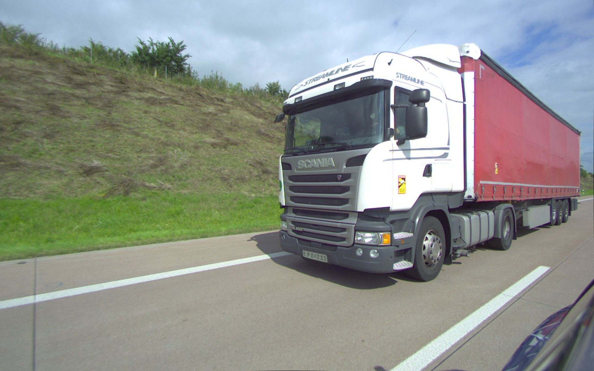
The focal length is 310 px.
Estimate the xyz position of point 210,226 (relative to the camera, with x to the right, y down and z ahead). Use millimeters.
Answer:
(-2863, 1499, 10640)

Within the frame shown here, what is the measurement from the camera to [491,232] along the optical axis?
654 centimetres

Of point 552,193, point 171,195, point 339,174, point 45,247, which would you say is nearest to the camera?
point 339,174

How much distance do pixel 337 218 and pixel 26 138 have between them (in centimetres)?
1359

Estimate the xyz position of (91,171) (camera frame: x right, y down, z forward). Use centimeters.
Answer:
(-789, -38, 1200)

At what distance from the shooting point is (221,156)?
56.8 ft

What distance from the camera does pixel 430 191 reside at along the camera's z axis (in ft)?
15.6

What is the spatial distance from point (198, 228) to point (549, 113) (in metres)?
11.8

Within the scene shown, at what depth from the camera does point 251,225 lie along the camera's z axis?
32.5 ft

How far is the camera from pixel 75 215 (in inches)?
393

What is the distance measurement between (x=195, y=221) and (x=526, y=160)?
10527 millimetres

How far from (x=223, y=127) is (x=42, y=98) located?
9.54m

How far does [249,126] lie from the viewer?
2282 cm

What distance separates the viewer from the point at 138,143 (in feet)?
48.8

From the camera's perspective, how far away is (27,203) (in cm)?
969

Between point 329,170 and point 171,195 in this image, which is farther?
point 171,195

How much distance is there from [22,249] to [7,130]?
29.2 feet

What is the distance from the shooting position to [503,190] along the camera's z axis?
679 cm

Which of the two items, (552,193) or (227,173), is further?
(227,173)

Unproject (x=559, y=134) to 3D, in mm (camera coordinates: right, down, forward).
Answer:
(9573, -1641, 11032)

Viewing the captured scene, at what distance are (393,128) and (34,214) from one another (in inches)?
425

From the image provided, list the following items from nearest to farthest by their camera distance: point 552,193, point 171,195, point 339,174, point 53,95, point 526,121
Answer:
point 339,174, point 526,121, point 552,193, point 171,195, point 53,95

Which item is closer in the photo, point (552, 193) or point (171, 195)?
point (552, 193)
